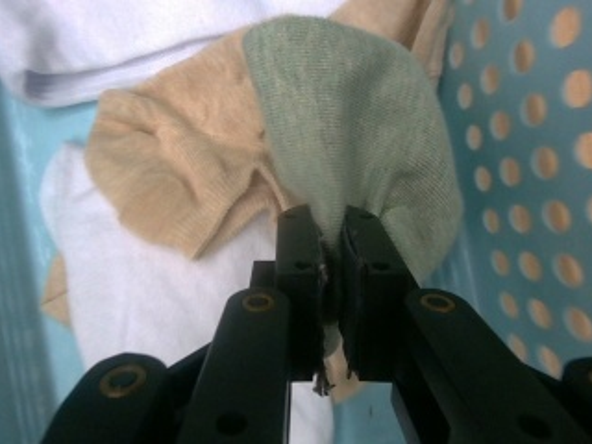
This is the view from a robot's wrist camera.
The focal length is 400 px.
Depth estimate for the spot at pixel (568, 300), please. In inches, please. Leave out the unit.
4.4
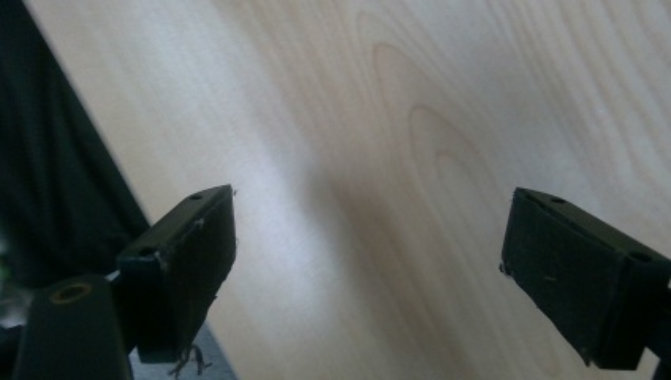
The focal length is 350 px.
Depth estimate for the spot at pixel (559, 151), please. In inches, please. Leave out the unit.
5.4
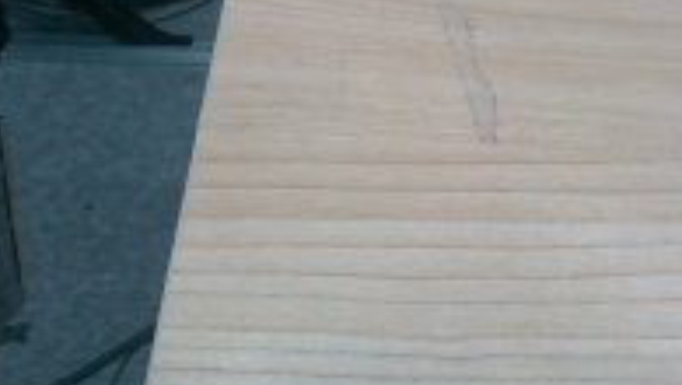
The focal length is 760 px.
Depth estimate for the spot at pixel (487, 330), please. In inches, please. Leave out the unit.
6.7
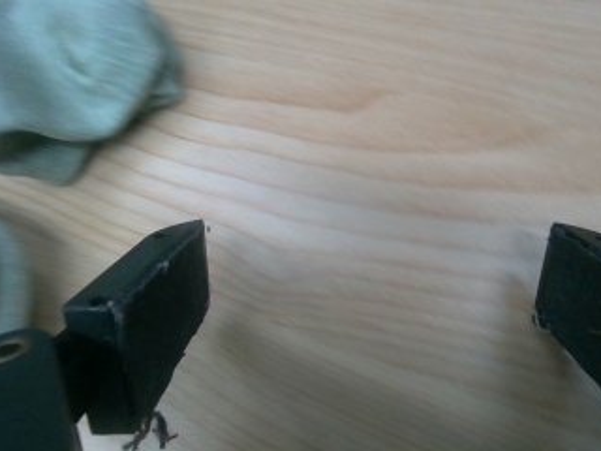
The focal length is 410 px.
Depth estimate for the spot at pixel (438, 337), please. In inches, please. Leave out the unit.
3.9
